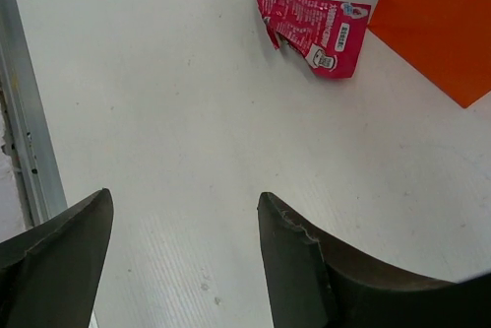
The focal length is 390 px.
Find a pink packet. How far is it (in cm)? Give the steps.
Position in the image: (322, 29)
Edges: (266, 28), (361, 43)
Size in pixels = √((361 − 266)² + (43 − 28)²) = 96 px
True size ≈ 8.8 cm
Depth = focal length × true size / size in pixels = 390 × 8.8 / 96 = 35.8 cm
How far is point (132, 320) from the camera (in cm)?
32.9
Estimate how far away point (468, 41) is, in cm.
27.1
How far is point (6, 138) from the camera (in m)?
0.387
